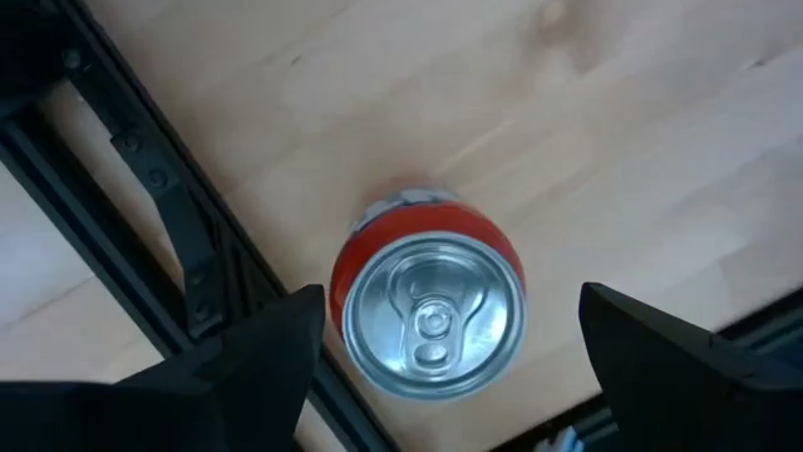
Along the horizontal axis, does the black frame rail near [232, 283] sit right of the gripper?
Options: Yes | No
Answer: No
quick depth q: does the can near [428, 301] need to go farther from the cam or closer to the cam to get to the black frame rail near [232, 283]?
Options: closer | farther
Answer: farther
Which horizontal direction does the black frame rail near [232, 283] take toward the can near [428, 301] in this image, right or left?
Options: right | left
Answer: right
